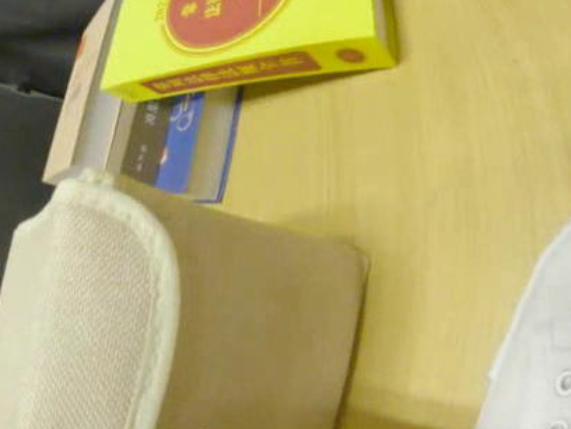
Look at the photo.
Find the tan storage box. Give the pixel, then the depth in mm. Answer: (x=258, y=345), 181 mm
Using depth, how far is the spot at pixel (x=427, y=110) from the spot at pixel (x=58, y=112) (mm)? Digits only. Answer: 809
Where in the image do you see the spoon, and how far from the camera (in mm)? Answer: No spoon in this image.
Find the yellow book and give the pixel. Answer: (x=251, y=2)
